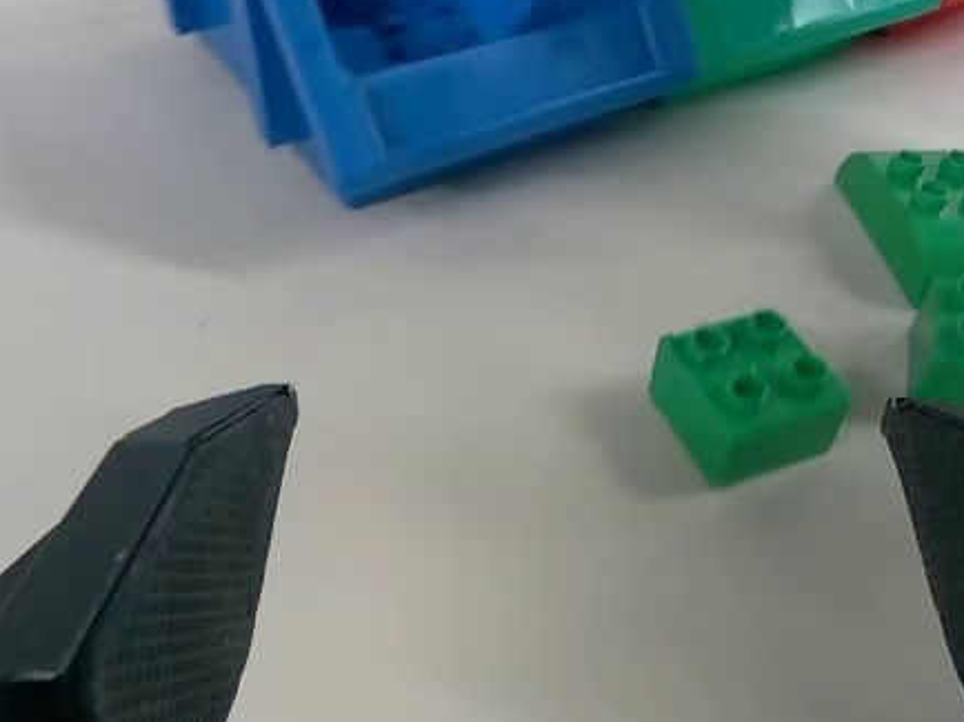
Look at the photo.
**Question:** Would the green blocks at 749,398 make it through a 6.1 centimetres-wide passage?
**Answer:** Yes.

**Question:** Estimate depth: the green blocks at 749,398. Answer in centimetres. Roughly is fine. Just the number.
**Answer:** 19

